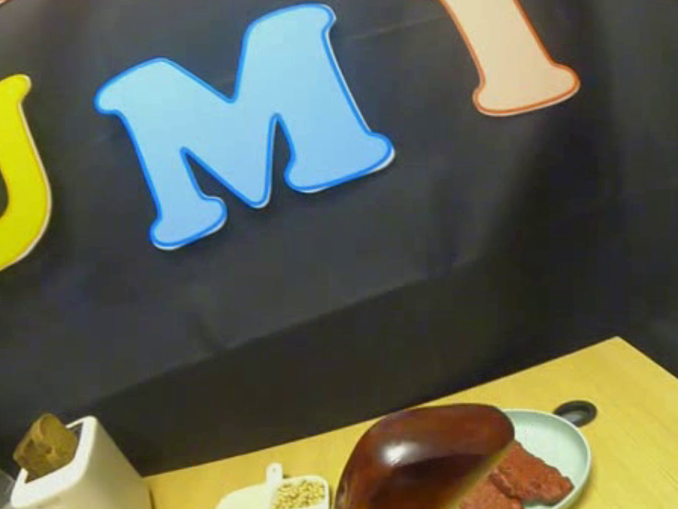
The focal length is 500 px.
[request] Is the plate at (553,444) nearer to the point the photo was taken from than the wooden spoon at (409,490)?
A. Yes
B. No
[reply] B.
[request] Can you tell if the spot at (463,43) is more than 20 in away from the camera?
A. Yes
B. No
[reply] A.
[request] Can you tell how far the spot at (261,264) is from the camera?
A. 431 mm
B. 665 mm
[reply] B.
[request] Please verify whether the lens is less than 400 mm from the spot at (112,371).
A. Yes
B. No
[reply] B.
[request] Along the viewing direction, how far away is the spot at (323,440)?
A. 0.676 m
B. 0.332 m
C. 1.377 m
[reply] A.
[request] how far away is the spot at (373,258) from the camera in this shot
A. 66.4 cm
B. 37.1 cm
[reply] A.
